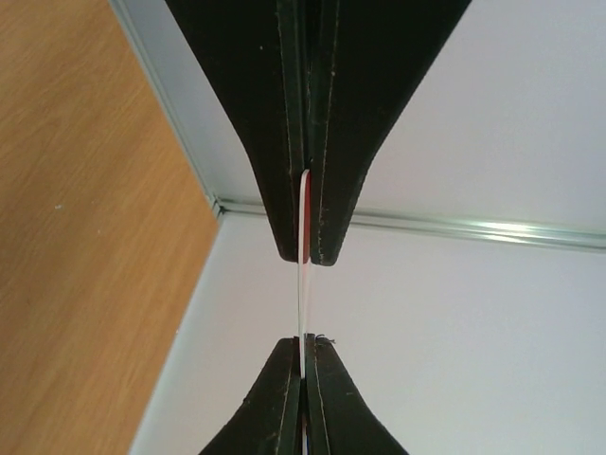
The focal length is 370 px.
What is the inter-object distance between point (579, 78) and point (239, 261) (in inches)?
22.19

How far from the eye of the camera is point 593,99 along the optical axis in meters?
0.437

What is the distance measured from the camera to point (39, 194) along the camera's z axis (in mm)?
333

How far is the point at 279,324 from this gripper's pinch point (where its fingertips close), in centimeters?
53.4

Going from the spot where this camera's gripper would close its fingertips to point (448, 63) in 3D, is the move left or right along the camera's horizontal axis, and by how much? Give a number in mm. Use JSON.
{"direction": "right", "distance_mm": 175}

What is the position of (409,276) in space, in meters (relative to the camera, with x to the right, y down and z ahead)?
(0.185, 0.087, 0.630)

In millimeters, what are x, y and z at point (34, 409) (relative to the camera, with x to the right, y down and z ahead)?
(-253, 175, 351)

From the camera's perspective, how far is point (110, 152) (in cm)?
41.3

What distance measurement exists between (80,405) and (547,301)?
2.150ft

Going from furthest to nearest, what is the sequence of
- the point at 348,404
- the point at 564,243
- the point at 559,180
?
1. the point at 564,243
2. the point at 559,180
3. the point at 348,404

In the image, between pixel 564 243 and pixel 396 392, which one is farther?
pixel 564 243

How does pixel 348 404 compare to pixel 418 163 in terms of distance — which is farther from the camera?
pixel 418 163

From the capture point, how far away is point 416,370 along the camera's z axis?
1.777 ft

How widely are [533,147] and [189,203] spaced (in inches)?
20.11

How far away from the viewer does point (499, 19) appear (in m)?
0.391

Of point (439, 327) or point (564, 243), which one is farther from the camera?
point (564, 243)

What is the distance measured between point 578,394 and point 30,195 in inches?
26.96

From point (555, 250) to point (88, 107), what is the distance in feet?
2.337

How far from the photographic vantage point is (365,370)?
1.807 feet

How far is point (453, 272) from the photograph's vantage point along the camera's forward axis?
0.624 metres

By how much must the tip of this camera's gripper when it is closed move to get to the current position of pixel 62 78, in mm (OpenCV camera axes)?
(-223, -171, 249)

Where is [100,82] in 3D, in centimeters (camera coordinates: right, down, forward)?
(-21.1, -15.0, 39.0)

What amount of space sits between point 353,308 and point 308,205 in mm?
561

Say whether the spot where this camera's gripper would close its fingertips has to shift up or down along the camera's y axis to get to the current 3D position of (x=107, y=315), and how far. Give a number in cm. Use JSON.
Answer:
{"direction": "down", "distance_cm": 7.2}

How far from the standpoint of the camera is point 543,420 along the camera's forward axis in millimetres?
485

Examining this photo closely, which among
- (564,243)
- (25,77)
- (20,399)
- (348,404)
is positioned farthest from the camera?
(564,243)

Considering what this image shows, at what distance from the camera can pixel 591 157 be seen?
1.649ft
